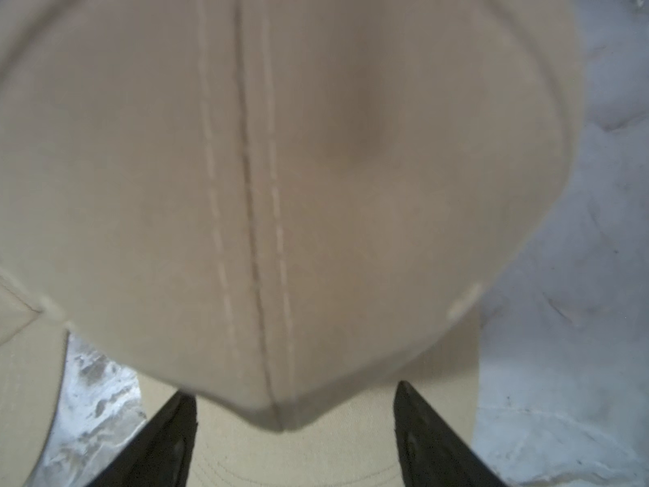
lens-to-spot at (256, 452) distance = 14.1 centimetres
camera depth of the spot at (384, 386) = 14.6 centimetres
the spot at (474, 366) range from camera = 15.0 centimetres
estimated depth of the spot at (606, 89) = 15.4 centimetres
